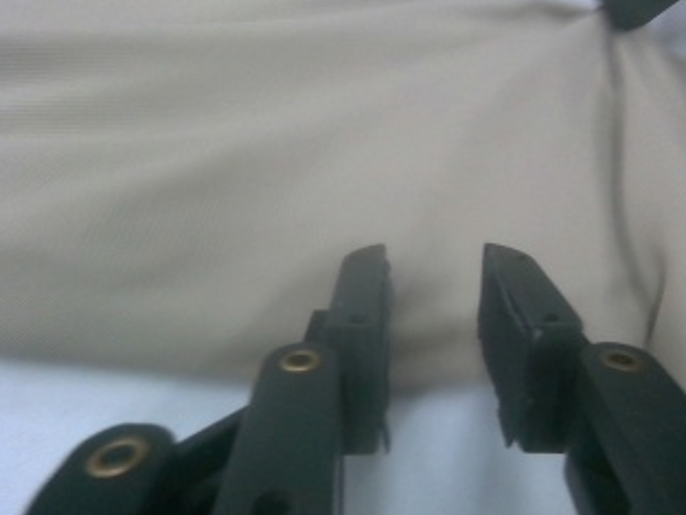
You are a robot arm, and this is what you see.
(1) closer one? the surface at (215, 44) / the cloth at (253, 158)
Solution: That's the cloth at (253, 158).
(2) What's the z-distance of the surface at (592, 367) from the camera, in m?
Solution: It's 0.065 metres away.
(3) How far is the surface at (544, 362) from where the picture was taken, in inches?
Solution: The depth is 2.8 inches.
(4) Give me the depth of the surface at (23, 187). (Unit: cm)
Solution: That's 11.7 centimetres.
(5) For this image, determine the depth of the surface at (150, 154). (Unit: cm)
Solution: I'd estimate 12.7 centimetres.
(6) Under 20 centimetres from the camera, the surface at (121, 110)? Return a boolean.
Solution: True
